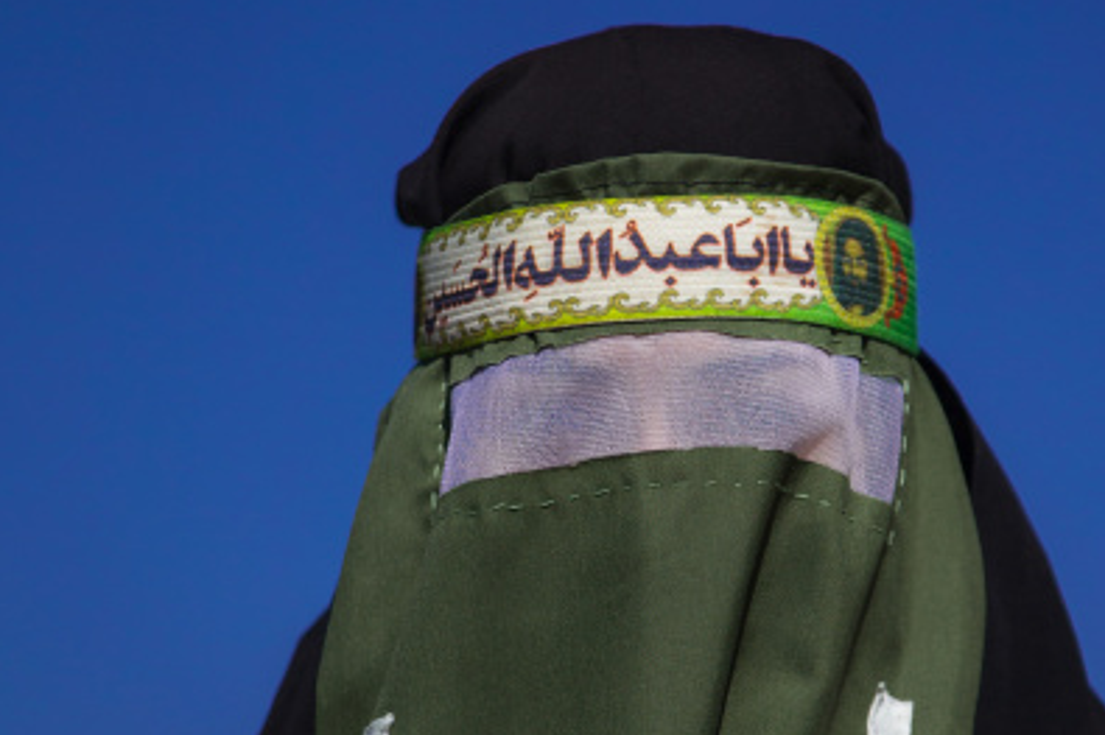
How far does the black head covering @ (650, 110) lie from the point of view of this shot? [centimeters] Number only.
105.2

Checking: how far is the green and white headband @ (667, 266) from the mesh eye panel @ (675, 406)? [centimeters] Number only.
5.2

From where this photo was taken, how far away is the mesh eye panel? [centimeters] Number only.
101.2

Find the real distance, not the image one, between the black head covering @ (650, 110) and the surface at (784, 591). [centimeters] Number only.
18.8

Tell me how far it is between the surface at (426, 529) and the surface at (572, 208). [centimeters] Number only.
12.8

